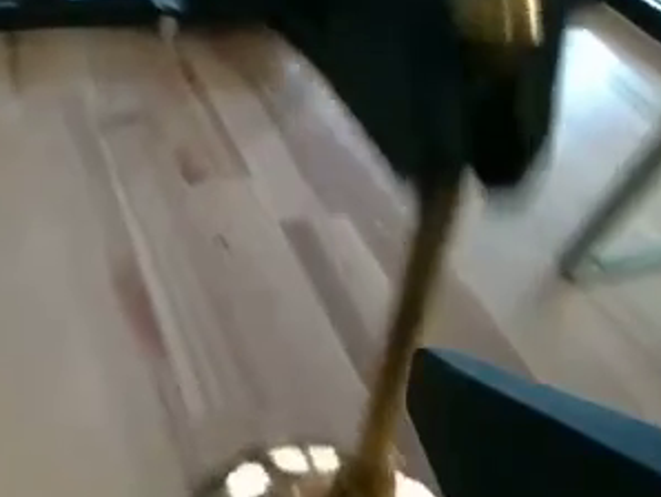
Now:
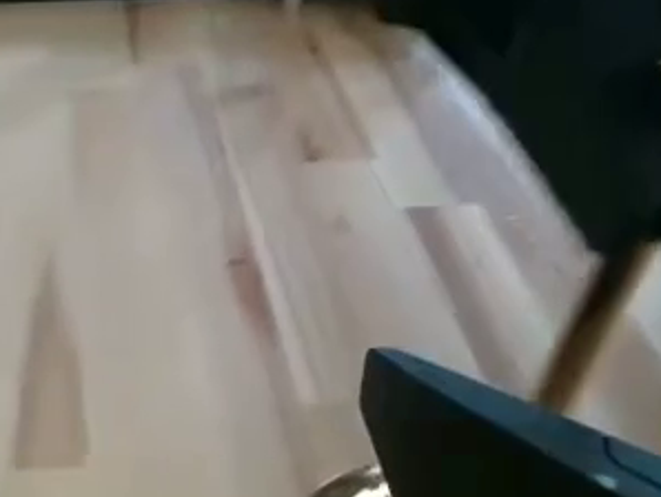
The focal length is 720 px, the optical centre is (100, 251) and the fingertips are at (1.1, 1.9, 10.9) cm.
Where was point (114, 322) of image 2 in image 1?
[5, 349]
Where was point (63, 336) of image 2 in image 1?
out of view
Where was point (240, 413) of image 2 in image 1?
[133, 429]
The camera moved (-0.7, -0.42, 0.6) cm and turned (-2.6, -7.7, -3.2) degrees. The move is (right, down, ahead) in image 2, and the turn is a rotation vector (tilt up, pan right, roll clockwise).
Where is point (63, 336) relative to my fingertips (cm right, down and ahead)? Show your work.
Match in image 1: out of view, so can't triangulate
Estimated depth ≈ 33.4 cm
Right of the camera = (x - centre x) * depth / focal length = (63 - 100) * 33.4 / 720 = -1.7 cm
Down from the camera = (y - centre y) * depth / focal length = (336 - 251) * 33.4 / 720 = 3.9 cm
Offset = (right, down, depth) - fingertips = (-1.7, 3.9, 33.4) - (1.1, 1.9, 10.9) = (-2.8, 2.0, 22.5) cm
Between the fingers? no
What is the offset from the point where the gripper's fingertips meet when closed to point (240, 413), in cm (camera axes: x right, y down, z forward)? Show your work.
Match in image 1: (133, 429)
Lens distortion: small
Corrected for the turn = (133, 429) rotated by (2.6, 7.7, 3.2) degrees = (221, 401)
Shift in x = 221 - 240 = -19 px
Pixels from centre = 221 - 100 = 121 px
Depth = (focal length * move right - pixels from centre * move ahead) / shift = (720 * (-0.7) - 121 * 0.6) / (-19) = (-504 - 72.6) / (-19) = -576.6 / (-19) = 30.3 cm
Right of the camera = (x - centre x) * depth / focal length = (240 - 100) * 30.3 / 720 = 5.9 cm
Down from the camera = (y - centre y) * depth / focal length = (413 - 251) * 30.3 / 720 = 6.8 cm
Offset = (right, down, depth) - fingertips = (5.9, 6.8, 30.3) - (1.1, 1.9, 10.9) = (4.8, 4.9, 19.4) cm
Between the fingers? no
